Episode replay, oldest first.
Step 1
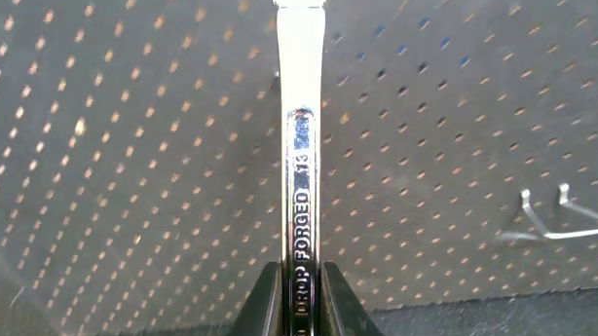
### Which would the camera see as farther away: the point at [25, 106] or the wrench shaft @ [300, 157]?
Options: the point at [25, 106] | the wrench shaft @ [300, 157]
the point at [25, 106]

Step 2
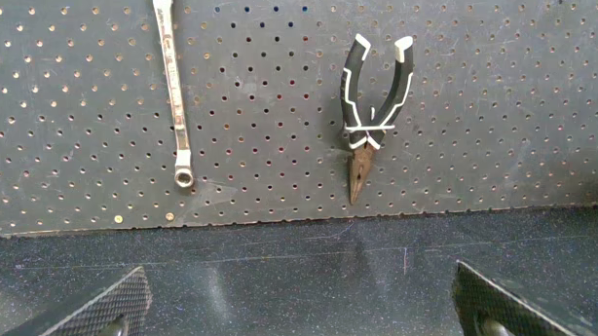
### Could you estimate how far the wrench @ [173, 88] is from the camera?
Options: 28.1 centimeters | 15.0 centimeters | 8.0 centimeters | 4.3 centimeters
28.1 centimeters

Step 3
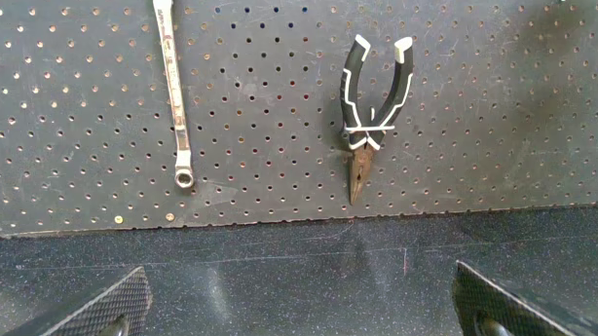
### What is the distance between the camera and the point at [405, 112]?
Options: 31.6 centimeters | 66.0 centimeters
31.6 centimeters

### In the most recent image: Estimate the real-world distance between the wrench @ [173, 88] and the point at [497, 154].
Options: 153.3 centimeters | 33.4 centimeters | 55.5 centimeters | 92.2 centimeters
33.4 centimeters

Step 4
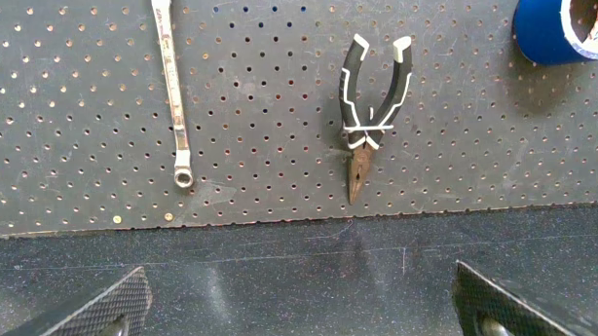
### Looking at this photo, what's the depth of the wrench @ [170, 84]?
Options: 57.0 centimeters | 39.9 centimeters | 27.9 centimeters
27.9 centimeters

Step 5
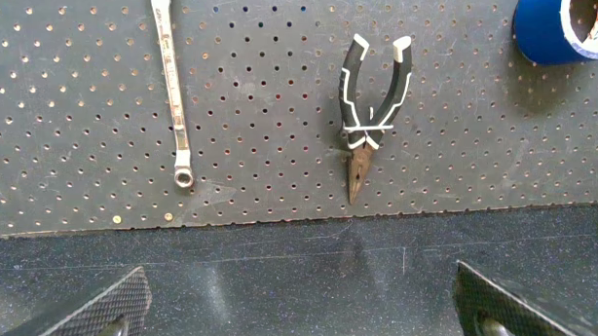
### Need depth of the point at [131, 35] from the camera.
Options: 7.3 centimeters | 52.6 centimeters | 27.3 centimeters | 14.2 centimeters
27.3 centimeters

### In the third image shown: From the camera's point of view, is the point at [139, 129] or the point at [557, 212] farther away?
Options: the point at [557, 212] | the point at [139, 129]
the point at [557, 212]

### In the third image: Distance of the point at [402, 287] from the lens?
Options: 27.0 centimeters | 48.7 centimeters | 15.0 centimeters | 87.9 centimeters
27.0 centimeters

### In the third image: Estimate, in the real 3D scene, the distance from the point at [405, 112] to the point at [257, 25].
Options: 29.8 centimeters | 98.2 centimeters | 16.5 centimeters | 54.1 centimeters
16.5 centimeters

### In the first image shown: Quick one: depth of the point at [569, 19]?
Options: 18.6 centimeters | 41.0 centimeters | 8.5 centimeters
18.6 centimeters

